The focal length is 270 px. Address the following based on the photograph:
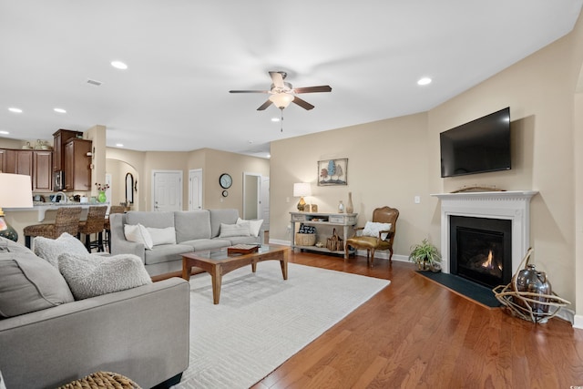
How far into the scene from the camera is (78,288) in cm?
141

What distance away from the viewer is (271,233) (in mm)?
6953

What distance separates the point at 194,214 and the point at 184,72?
2331 millimetres

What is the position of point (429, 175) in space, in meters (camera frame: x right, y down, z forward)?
(2.36, -0.33, 4.66)

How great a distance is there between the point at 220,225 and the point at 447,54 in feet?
13.5

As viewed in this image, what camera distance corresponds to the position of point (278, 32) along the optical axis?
2.47 m

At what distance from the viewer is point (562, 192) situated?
260cm

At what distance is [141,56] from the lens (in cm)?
290

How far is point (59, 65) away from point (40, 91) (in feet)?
3.85

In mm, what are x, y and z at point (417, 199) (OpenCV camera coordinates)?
(2214, 80, 4781)

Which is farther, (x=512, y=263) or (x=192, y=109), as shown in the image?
(x=192, y=109)

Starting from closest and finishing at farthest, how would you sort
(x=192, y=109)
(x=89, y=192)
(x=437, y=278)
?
(x=437, y=278)
(x=192, y=109)
(x=89, y=192)

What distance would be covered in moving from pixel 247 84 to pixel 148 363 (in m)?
3.17

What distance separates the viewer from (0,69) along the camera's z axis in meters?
3.16

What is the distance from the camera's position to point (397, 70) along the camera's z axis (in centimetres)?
320

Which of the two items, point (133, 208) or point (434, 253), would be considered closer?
point (434, 253)

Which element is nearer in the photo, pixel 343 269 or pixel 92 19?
pixel 92 19

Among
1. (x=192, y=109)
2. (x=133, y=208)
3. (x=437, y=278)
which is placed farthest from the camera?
(x=133, y=208)

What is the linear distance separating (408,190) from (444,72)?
2165mm

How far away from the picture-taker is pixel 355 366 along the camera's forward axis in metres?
1.85

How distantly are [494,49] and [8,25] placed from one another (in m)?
4.57

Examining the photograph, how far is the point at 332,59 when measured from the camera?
2.95 m

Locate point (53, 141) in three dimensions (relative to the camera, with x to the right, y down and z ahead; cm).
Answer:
(-597, -132, 683)
